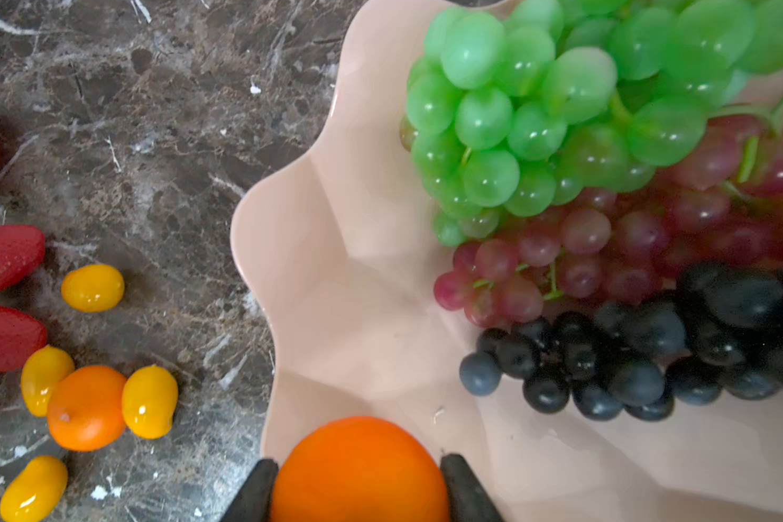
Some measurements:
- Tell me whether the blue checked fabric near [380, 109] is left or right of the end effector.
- The camera can't see the blue checked fabric from here.
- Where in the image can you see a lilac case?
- This photo doesn't show any lilac case.
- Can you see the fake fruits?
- yes
